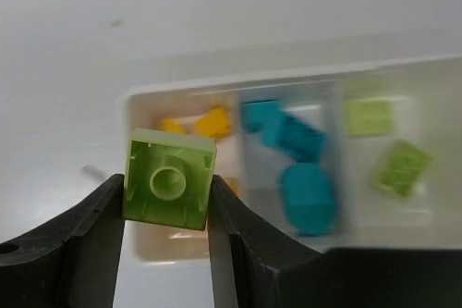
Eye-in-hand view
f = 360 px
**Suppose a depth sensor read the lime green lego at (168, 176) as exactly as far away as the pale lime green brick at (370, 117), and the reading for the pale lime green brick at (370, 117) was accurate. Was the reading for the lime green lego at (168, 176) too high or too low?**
too high

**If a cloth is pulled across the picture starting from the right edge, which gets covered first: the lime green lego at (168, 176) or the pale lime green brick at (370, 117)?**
the pale lime green brick

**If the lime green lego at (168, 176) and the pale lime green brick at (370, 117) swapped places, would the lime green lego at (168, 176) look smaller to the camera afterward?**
yes

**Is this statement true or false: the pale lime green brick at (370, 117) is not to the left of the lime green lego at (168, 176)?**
true

